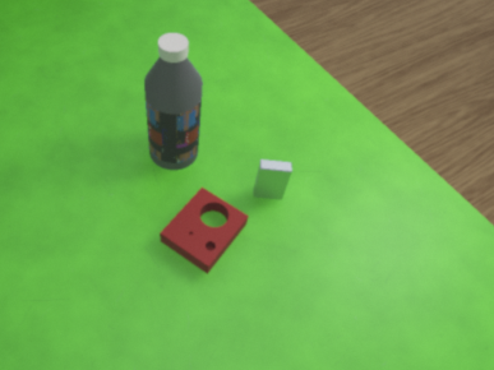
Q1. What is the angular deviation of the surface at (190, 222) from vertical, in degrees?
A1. ~90 degrees

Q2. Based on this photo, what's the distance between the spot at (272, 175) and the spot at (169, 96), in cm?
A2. ~14.7 cm

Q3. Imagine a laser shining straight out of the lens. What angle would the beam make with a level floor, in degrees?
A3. ~54 degrees

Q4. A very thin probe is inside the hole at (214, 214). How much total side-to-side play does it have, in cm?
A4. ~3.3 cm

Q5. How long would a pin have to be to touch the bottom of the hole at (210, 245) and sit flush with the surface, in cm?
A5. ~1.3 cm

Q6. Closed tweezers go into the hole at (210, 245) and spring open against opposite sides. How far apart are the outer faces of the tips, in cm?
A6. ~1.2 cm

